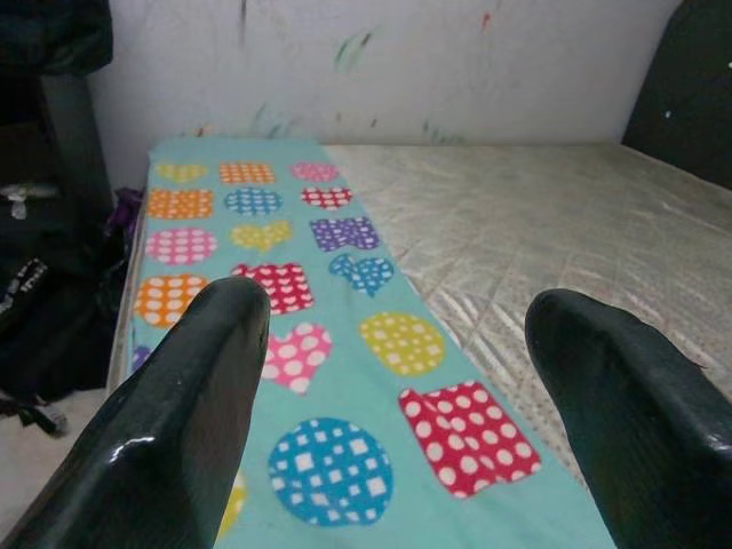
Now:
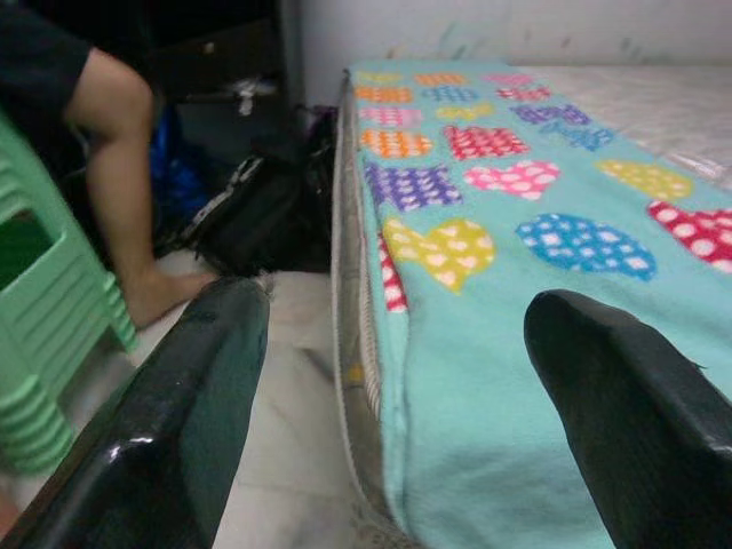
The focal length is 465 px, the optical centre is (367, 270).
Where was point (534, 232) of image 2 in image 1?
[291, 452]
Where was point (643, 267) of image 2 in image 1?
[381, 491]
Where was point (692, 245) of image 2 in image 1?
[427, 448]
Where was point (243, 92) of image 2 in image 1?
[11, 196]
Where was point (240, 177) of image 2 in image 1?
[21, 286]
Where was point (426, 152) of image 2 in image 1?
hidden
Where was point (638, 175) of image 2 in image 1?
[404, 335]
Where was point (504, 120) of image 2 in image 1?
[298, 248]
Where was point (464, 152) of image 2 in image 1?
hidden
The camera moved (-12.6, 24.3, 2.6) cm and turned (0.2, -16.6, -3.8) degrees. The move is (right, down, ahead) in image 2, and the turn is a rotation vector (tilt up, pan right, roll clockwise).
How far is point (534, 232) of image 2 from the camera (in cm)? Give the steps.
Same point in image 1: (291, 452)
Lens distortion: small
Without the rotation = (291, 452) rotated by (-0.2, 16.6, 3.8) degrees = (415, 451)
Parallax in y = 451 - 232 = 219 px
Pixels from centre = 451 - 270 = 181 px
Depth = (focal length * move down - pixels from centre * move ahead) / parallax = (465 * 24.3 - 181 * 2.6) / 219 = (11299.5 - 470.6) / 219 = 10828.9 / 219 = 49.4 cm
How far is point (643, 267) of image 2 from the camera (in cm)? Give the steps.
Same point in image 1: (381, 491)
Lens distortion: small
Without the rotation = (381, 491) rotated by (-0.2, 16.6, 3.8) degrees = (505, 509)
Parallax in y = 509 - 267 = 242 px
Pixels from centre = 509 - 270 = 239 px
Depth = (focal length * move down - pixels from centre * move ahead) / parallax = (465 * 24.3 - 239 * 2.6) / 242 = (11299.5 - 621.4) / 242 = 10678.1 / 242 = 44.1 cm
